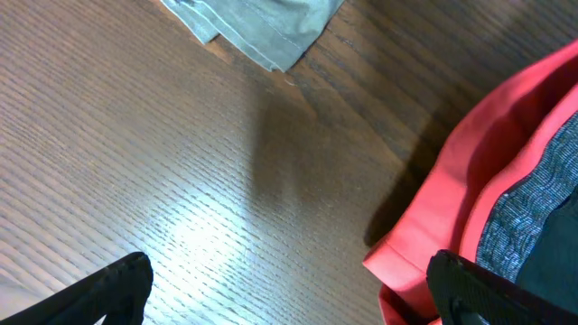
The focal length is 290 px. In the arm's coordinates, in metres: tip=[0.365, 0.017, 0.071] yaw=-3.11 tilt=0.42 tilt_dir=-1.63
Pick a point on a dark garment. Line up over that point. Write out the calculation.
Dark garment: pixel (548, 272)
Spot straight below the gripper: (284, 213)
Offset right in the picture ≈ 0.152 m
Offset up in the picture ≈ -0.030 m
Picture right, in the arm's axes = (cos(yaw), sin(yaw)) = (cos(-3.11), sin(-3.11)) = (-1.000, -0.032)
Picture up, in the arm's axes = (-sin(yaw), cos(yaw)) = (0.032, -1.000)
Move = offset right × picture right + offset up × picture up = 0.152 × (-1.000, -0.032) + (-0.030) × (0.032, -1.000) = (-0.153, 0.025) m
New position = tip + move = (0.365, 0.017) + (-0.153, 0.025) = (0.212, 0.042) m
Distance to move = √((-0.153)² + 0.025²) = 0.155 m
Lined up before moving (within 0.02 m)? 0.155 ≥ 0.02, so no
